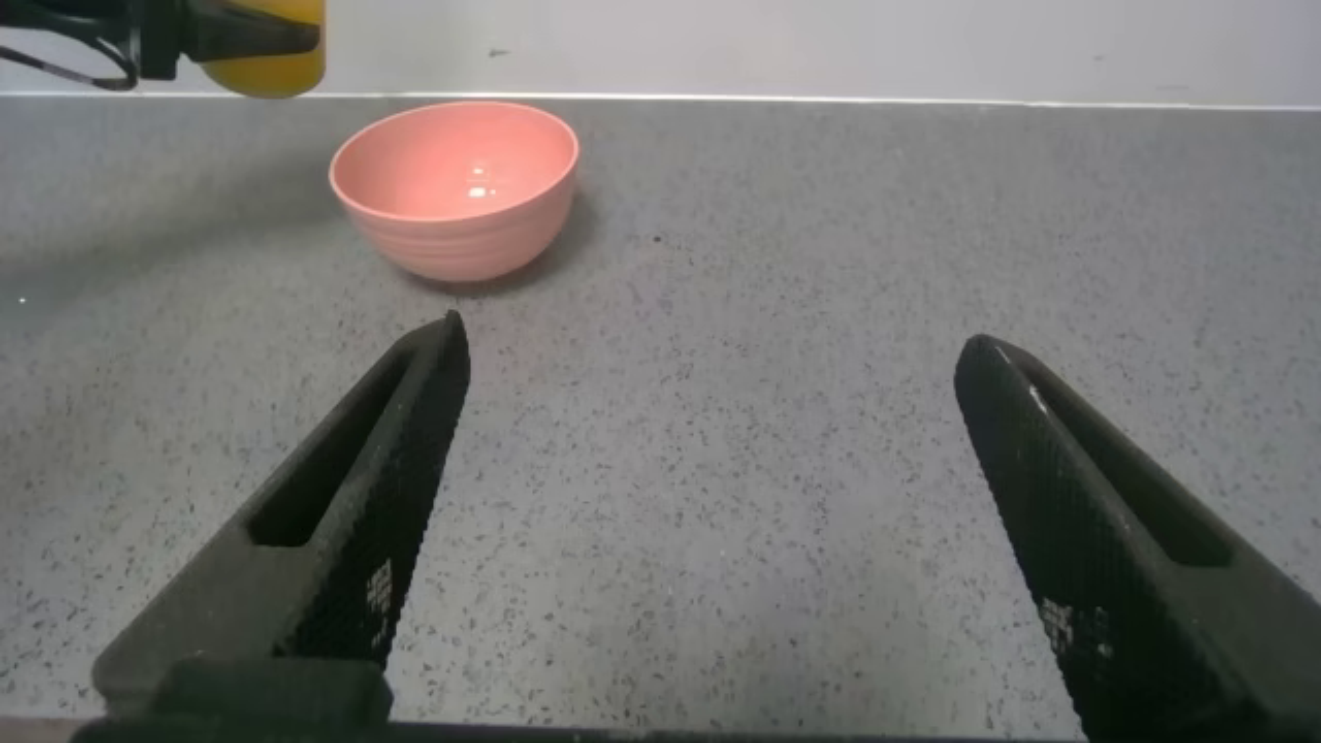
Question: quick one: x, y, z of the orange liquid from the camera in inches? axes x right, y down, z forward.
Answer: [-8.4, -6.8, 15.0]

